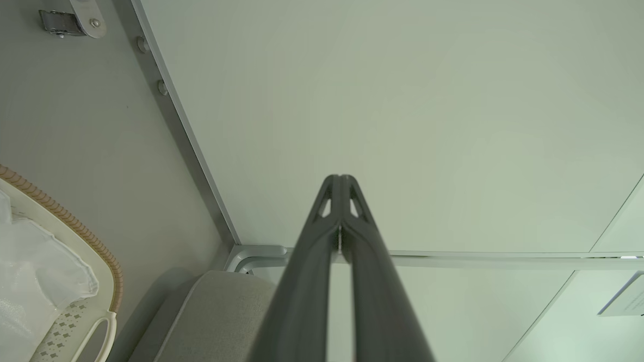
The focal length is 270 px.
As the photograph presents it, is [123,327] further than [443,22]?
Yes

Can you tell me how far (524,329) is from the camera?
3.431ft

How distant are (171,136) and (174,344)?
0.492 metres

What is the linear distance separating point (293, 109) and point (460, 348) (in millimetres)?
1330

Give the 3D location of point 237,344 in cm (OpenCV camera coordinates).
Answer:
(-16.5, 32.1, 53.5)

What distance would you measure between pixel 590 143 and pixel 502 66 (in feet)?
0.949

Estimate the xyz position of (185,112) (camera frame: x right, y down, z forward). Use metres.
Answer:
(-0.331, -0.169, 0.647)

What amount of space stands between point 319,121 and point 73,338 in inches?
21.73

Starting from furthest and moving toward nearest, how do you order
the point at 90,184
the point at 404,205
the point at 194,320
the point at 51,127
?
the point at 404,205 > the point at 194,320 > the point at 90,184 > the point at 51,127

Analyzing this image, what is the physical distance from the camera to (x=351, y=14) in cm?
46.6

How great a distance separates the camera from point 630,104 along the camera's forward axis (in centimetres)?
46.6

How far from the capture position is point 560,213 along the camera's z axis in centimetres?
67.5

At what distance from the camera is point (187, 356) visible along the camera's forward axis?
52.0 centimetres

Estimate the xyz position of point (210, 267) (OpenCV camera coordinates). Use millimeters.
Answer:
(-369, 285, 906)

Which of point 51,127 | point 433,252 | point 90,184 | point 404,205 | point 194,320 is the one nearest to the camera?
point 51,127

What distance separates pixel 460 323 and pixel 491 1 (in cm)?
114.2

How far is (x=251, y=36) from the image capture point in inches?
20.24

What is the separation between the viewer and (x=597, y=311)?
0.905 meters

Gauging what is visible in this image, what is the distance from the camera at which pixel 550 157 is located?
0.572 m

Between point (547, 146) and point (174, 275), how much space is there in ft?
3.214

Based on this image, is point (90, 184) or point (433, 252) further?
point (433, 252)

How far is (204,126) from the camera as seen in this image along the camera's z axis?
66.5 centimetres

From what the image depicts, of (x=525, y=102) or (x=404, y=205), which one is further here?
(x=404, y=205)
